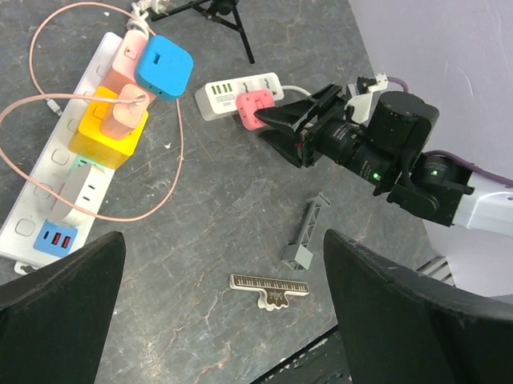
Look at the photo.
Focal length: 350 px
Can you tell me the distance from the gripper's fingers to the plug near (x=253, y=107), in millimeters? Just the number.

410

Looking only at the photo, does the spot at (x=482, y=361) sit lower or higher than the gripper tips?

lower

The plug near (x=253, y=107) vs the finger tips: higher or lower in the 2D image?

higher

